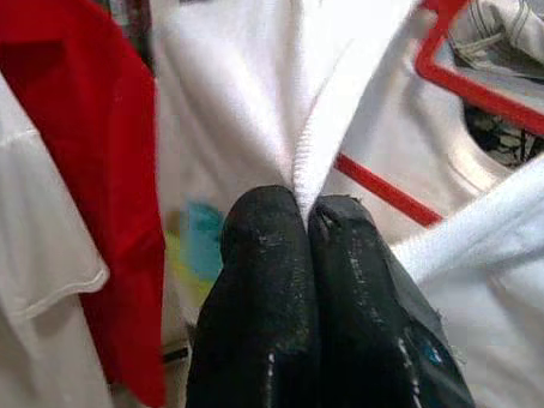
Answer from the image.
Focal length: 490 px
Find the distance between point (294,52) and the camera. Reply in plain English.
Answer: Point (294,52) lies at roughly 5.1 inches from the camera.
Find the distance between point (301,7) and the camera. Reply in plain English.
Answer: Point (301,7) lies at roughly 5.9 inches from the camera.
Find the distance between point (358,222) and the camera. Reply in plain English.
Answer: Point (358,222) lies at roughly 3.1 inches from the camera.
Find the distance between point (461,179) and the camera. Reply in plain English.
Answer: Point (461,179) lies at roughly 7.0 inches from the camera.
